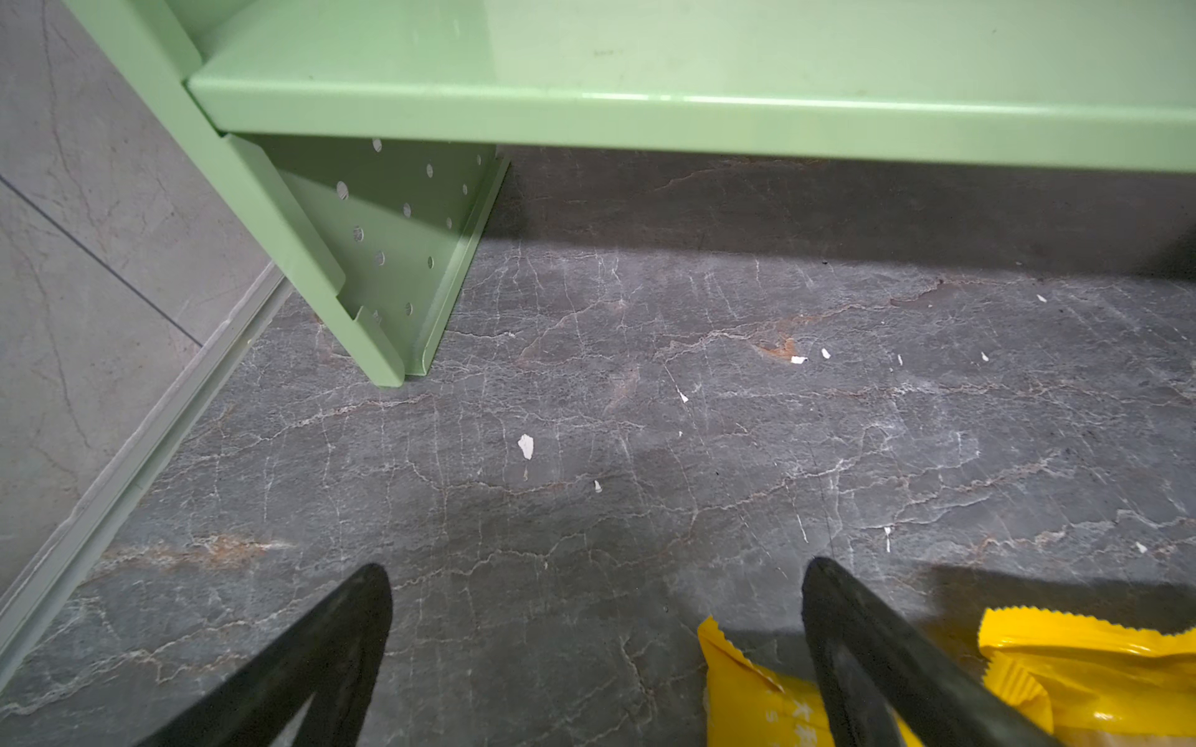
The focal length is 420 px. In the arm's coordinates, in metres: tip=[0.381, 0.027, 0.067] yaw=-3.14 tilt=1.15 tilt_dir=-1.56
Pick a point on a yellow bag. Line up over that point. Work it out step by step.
Yellow bag: pixel (743, 684)
Going straight down, the gripper lands at: (600, 633)
Offset right in the picture ≈ 0.039 m
Offset up in the picture ≈ -0.013 m
Picture right, in the arm's axes = (cos(yaw), sin(yaw)) = (cos(-3.14), sin(-3.14)) = (-1.000, -0.002)
Picture up, in the arm's axes = (-sin(yaw), cos(yaw)) = (0.002, -1.000)
Move = offset right * picture right + offset up * picture up = 0.039 * (-1.000, -0.002) + (-0.013) * (0.002, -1.000) = (-0.039, 0.013) m
Target = tip + move = (0.381, 0.027) + (-0.039, 0.013) = (0.342, 0.040) m
Length of the move = sqrt((-0.039)^2 + 0.013^2) = 0.041 m
Lined up before the move (within 0.02 m)? 0.041 >= 0.02, so no
